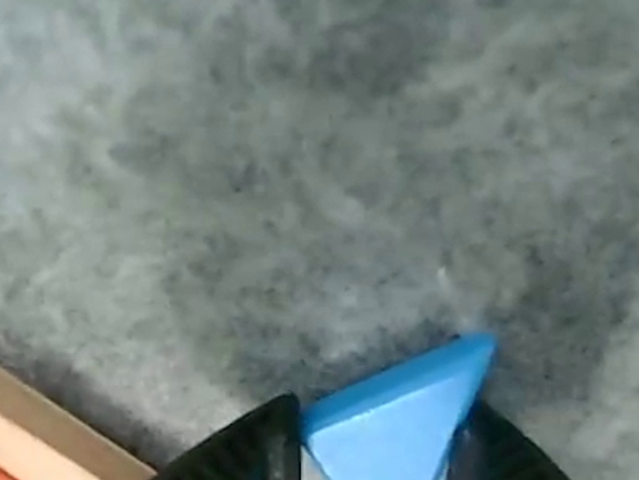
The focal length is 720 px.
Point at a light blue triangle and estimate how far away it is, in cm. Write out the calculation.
Location: (393, 434)
Edges: (321, 400), (446, 455)
Span in pixels = √((446 − 321)² + (455 − 400)²) = 137 px
True span ≈ 2.2 cm
Depth = focal length × true span ÷ span in pixels = 720 × 2.2 ÷ 137 = 11.6 cm
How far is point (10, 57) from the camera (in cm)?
9.9
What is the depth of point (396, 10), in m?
0.09
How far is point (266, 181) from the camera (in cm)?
10.5
